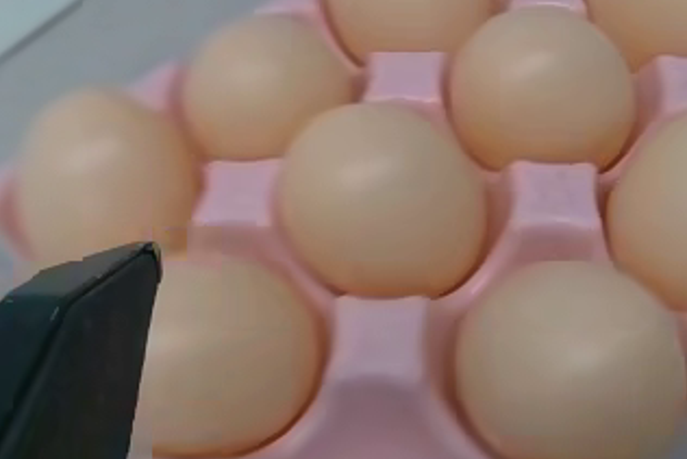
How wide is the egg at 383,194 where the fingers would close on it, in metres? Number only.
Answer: 0.041
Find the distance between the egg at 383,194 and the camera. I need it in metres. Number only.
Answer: 0.159
